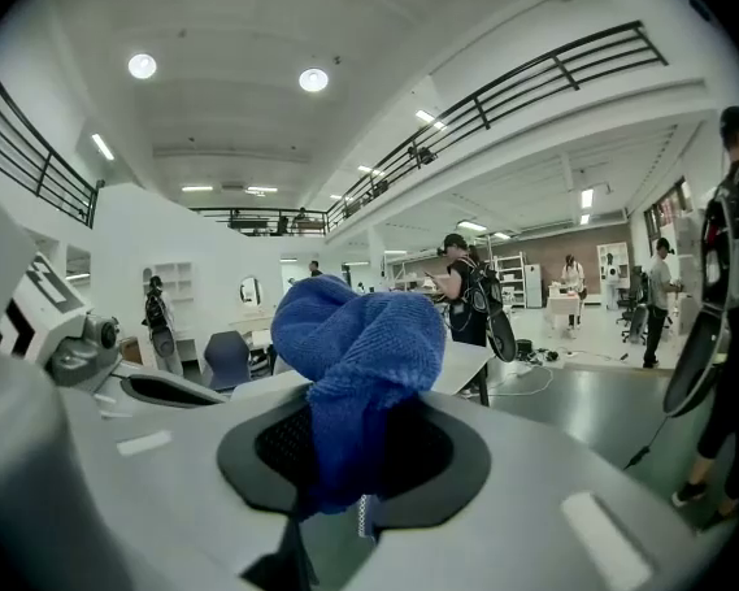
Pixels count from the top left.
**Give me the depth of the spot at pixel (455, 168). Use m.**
2.21 m

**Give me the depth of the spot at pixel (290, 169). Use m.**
6.03 m

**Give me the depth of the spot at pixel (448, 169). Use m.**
2.29 m

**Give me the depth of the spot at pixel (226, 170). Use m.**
5.14 m

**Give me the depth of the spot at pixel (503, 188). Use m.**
2.79 m

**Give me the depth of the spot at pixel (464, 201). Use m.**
3.26 m

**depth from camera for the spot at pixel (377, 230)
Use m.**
3.97 m

